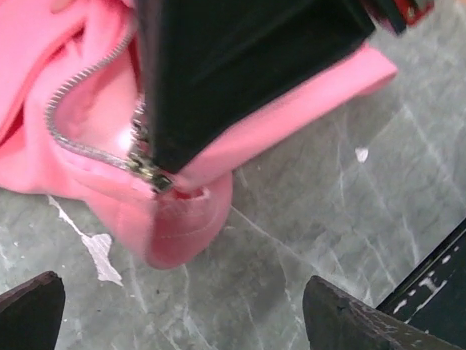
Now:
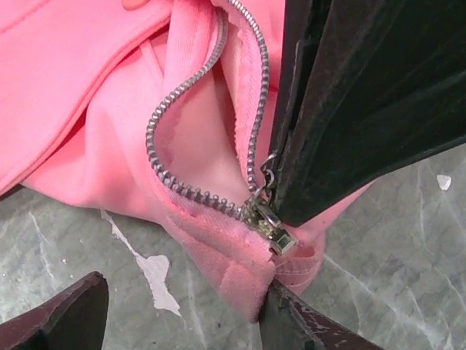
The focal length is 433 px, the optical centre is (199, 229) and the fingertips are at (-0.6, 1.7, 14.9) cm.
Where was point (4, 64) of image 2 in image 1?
out of view
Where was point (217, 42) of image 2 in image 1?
[125, 36]
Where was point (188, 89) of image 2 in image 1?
[93, 75]
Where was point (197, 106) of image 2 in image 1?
[112, 91]
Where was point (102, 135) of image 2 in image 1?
[38, 125]
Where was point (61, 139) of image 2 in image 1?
[4, 132]
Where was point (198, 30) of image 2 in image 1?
[110, 27]
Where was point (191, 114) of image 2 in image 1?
[106, 98]
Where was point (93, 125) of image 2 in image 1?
[30, 116]
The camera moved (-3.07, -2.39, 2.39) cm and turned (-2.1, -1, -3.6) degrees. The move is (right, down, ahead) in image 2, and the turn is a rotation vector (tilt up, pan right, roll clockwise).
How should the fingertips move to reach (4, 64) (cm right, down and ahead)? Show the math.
In image 1: out of view, so can't triangulate
Estimated depth ≈ 21.4 cm
Right of the camera ≈ -9.8 cm
Down from the camera ≈ -8.3 cm
Offset = (right, down, depth) − fingertips = (-9.8, -8.3, 21.4) − (-0.6, 1.7, 14.9) = (-9.2, -10.0, 6.5) cm
Between the fingers? no
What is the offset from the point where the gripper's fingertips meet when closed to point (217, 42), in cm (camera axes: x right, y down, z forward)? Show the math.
In image 1: (125, 36)
Lens distortion: small
Corrected for the turn = (125, 36) rotated by (2.1, 1, 3.6) degrees = (144, 13)
Parallax in x = 144 − 217 = -73 px
Pixels from centre = 144 − 199 = -55 px
Depth = (focal length × move right − pixels from centre × move ahead) / parallax = (433 × (-3.07) − (-55) × 2.39) / (-73) = (-1329.31 − (-131.45)) / (-73) = -1197.86 / (-73) = 16.4 cm
Right of the camera = (x − centre x) × depth / focal length = (217 − 199) × 16.4 / 433 = 0.7 cm
Down from the camera = (y − centre y) × depth / focal length = (42 − 229) × 16.4 / 433 = -7.1 cm
Offset = (right, down, depth) − fingertips = (0.7, -7.1, 16.4) − (-0.6, 1.7, 14.9) = (1.3, -8.8, 1.5) cm
Between the fingers? no
